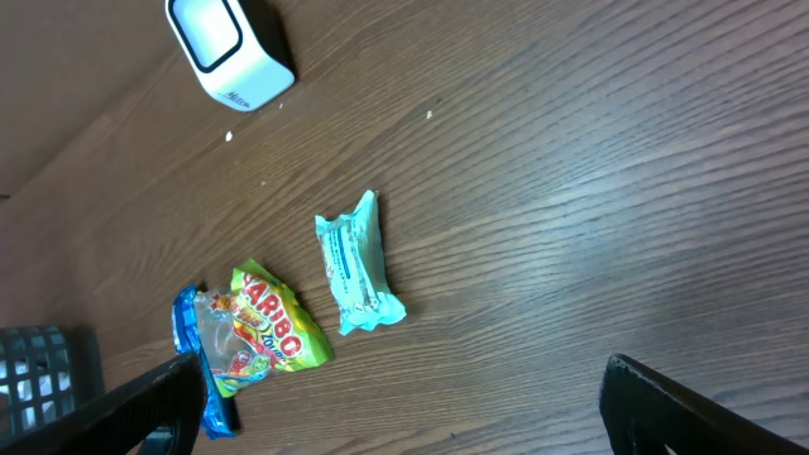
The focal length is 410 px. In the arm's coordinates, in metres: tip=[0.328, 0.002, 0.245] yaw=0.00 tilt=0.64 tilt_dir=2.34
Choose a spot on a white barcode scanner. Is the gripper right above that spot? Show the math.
White barcode scanner: at (229, 33)
Spot straight below the gripper: (551, 275)
Gap right in the picture ≈ -0.296 m
Gap up in the picture ≈ 0.231 m
Picture right, in the arm's axes = (cos(yaw), sin(yaw)) = (cos(0.00), sin(0.00)) = (1.000, 0.000)
Picture up, in the arm's axes = (-sin(yaw), cos(yaw)) = (0.000, 1.000)
Move = gap right * picture right + gap up * picture up = -0.296 * (1.000, 0.000) + 0.231 * (0.000, 1.000) = (-0.296, 0.231) m
Target = tip + move = (0.328, 0.002) + (-0.296, 0.231) = (0.032, 0.233) m
Length of the move = sqrt((-0.296)^2 + 0.231^2) = 0.375 m
Lined up (within 0.02 m)? 0.375 >= 0.02, so no
